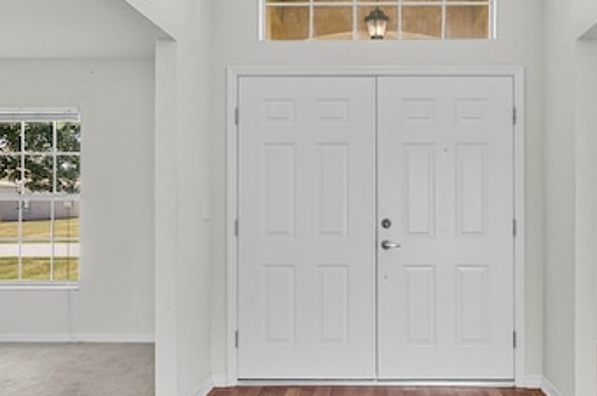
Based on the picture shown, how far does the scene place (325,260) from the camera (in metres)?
4.33

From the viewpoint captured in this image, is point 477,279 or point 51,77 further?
point 51,77

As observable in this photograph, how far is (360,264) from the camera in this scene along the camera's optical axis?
4.29 metres

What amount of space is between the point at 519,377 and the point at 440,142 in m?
1.73

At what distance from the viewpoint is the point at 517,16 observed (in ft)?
13.6

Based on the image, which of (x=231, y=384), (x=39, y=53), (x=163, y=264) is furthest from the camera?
(x=39, y=53)

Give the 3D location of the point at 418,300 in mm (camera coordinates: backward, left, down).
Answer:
(-4248, -845, 723)

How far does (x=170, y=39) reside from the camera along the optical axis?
3.71m

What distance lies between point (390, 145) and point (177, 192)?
4.88 feet

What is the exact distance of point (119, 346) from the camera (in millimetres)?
5856

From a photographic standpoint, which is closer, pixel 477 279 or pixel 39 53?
pixel 477 279

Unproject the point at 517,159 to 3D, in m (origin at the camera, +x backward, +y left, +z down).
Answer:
(-4.14, -1.53, -0.27)

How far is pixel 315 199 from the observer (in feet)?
14.3

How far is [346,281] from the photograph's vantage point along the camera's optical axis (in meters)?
4.31

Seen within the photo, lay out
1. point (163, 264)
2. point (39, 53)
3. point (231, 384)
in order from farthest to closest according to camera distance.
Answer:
1. point (39, 53)
2. point (231, 384)
3. point (163, 264)

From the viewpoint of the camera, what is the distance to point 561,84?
12.2 ft

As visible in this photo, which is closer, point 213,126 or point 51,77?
point 213,126

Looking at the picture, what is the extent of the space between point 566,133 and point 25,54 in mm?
4883

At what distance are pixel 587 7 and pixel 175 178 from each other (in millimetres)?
2538

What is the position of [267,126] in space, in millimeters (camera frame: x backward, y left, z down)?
(-4396, 200, -502)

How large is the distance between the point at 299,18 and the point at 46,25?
2.01 m

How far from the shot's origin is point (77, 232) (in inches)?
256

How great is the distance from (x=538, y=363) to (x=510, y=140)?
157 centimetres
